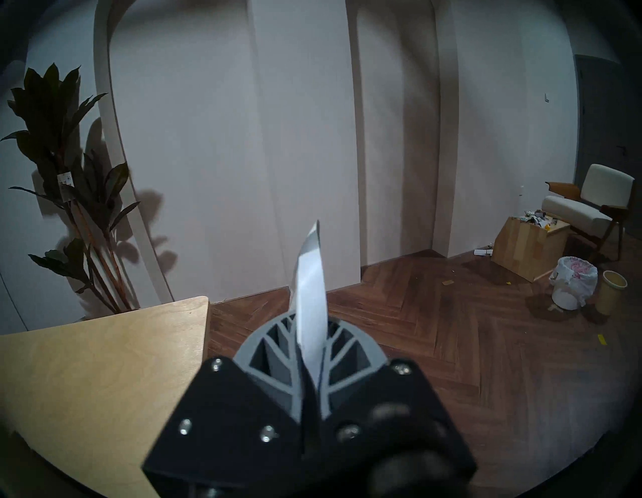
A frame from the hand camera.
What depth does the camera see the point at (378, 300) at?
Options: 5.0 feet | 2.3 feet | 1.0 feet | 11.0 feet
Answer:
5.0 feet
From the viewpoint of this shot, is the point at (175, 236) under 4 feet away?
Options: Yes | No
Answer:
No
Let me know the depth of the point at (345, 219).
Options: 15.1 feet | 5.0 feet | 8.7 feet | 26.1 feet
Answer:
5.0 feet
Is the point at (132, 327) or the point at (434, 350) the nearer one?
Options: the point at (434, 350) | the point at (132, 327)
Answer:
the point at (132, 327)
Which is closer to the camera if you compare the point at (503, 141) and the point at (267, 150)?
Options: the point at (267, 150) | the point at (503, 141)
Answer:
the point at (267, 150)
